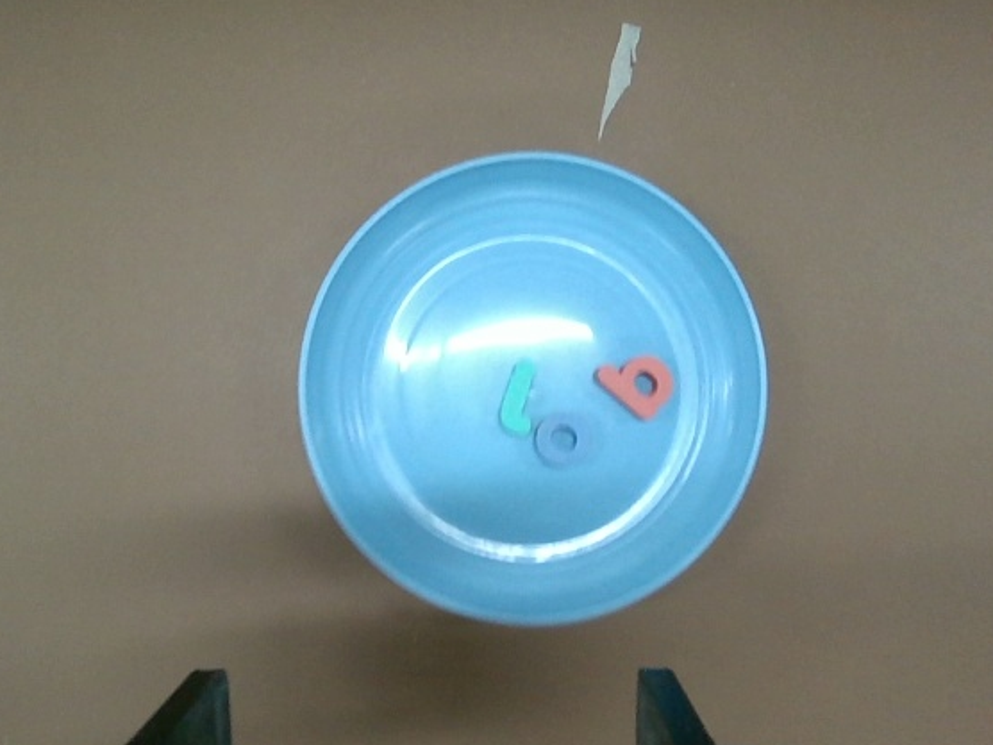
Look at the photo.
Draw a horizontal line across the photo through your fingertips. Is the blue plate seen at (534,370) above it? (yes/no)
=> Yes
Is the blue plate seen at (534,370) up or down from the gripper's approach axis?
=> Up
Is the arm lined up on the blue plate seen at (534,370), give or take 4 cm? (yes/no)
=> No
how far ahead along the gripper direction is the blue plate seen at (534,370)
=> 14.8 cm
